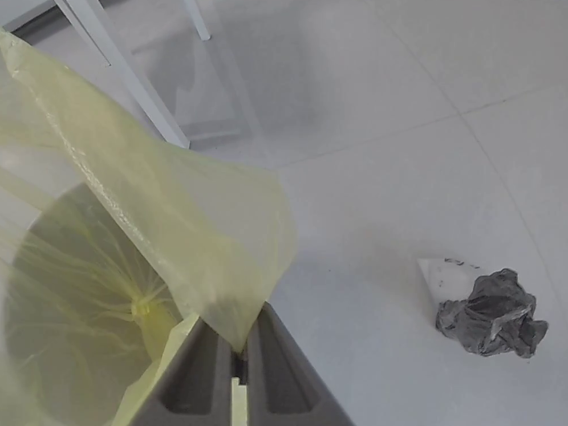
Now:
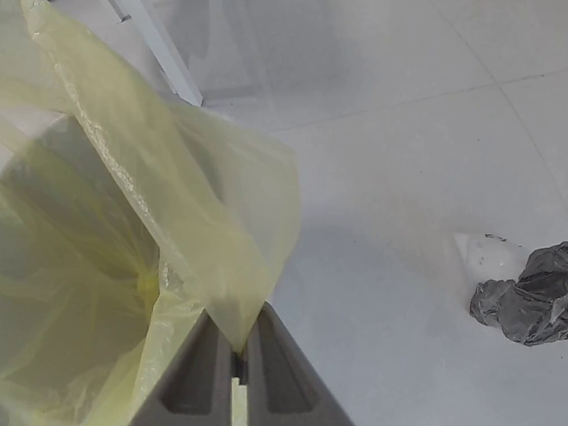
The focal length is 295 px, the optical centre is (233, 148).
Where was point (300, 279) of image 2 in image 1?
[283, 306]
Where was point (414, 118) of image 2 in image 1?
[381, 153]
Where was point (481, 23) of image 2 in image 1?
[446, 53]
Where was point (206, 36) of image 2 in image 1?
[191, 79]
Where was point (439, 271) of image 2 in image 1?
[406, 293]
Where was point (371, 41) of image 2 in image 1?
[342, 80]
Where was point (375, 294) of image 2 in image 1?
[349, 316]
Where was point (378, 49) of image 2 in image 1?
[349, 88]
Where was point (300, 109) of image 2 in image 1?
[278, 151]
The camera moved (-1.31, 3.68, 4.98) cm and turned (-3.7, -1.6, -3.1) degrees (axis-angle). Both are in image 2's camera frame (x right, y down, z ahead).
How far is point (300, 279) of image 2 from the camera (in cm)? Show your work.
Same point in image 1: (283, 306)
Lens distortion: too large to triangulate
Estimated depth ≈ 33.0 cm
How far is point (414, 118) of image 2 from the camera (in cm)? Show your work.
Same point in image 1: (381, 153)
Lens distortion: too large to triangulate
Estimated depth ≈ 39.1 cm
